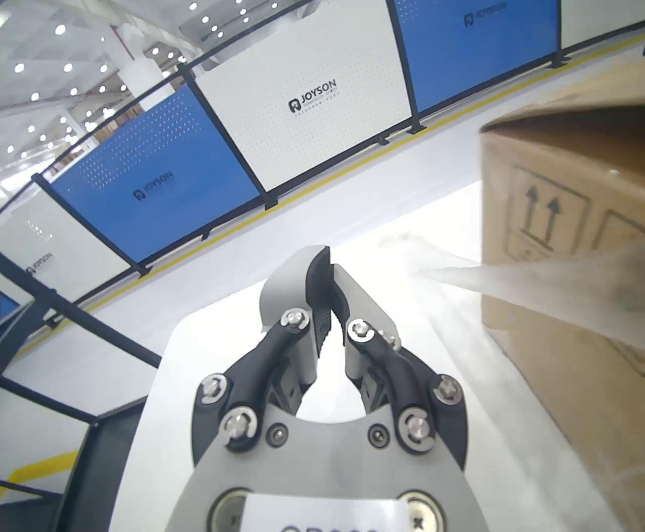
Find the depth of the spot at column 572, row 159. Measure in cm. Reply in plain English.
The spot at column 572, row 159 lies at roughly 6.4 cm from the camera.
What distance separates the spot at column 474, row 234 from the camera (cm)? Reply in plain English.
The camera is separated from the spot at column 474, row 234 by 26.9 cm.
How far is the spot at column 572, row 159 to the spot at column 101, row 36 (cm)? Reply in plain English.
Straight-line distance, the spot at column 572, row 159 to the spot at column 101, row 36: 399.8 cm.
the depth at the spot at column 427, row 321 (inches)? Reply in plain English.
In this image, the depth of the spot at column 427, row 321 is roughly 8.8 in.
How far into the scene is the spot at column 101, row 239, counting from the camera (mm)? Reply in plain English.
The spot at column 101, row 239 has a depth from the camera of 2019 mm.
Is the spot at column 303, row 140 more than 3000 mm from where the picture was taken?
No.
